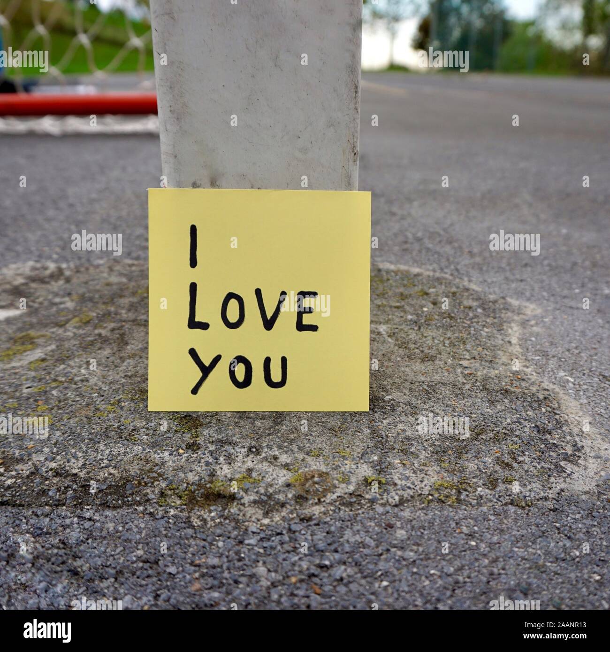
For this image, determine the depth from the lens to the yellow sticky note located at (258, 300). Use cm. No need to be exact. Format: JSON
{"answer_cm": 33}

